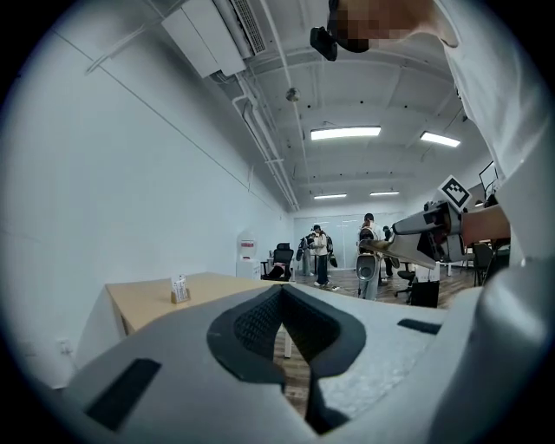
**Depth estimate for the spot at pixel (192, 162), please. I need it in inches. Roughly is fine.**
Roughly 48 in from the viewpoint.

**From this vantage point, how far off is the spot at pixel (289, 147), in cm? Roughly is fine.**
Around 350 cm.

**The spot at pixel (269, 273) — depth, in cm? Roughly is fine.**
Somewhere near 265 cm.

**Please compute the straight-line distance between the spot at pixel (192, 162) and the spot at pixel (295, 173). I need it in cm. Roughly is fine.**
It's about 410 cm.

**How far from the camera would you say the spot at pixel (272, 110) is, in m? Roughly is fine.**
2.22 m from the camera.

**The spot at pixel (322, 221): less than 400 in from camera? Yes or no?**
Yes.

